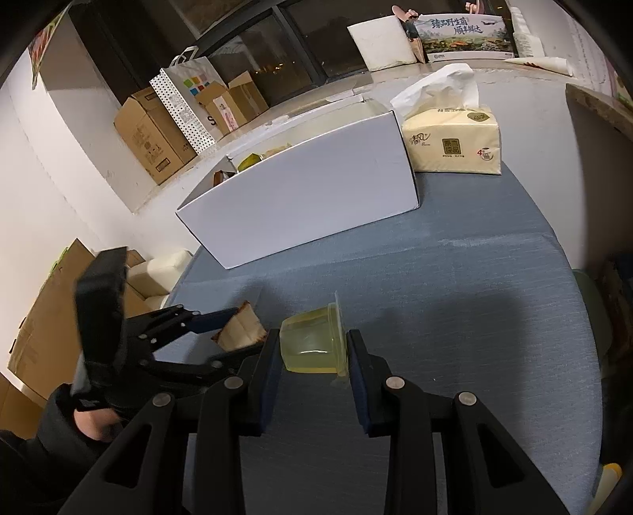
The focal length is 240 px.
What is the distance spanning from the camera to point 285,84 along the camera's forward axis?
0.78m

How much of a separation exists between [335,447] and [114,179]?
1087mm

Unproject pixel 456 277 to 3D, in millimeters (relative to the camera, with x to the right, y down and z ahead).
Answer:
(124, 3, 183)

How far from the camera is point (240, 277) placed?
326mm

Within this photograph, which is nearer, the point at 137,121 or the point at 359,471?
the point at 359,471

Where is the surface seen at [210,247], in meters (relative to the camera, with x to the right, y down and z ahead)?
(-0.143, -0.038, 0.321)

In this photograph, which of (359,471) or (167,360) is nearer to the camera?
(359,471)

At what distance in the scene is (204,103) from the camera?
26.31 inches

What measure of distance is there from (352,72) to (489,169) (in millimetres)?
783

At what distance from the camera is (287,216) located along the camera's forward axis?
27.8 cm

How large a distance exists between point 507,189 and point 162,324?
413 mm

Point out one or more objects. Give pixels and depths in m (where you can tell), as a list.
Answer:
- yellow tissue pack (451, 141): 0.236 m
- yellow jelly cup (312, 342)
- packet (239, 330)
- white box (309, 197): 0.259 m
- blue tablecloth (454, 297): 0.174 m

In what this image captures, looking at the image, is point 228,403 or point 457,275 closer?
point 228,403

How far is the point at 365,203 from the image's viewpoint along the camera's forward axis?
26.1 centimetres

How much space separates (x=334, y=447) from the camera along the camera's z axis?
0.459 feet

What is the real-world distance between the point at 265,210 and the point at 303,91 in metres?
0.84

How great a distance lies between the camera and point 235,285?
12.47 inches

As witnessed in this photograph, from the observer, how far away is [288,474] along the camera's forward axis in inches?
5.35
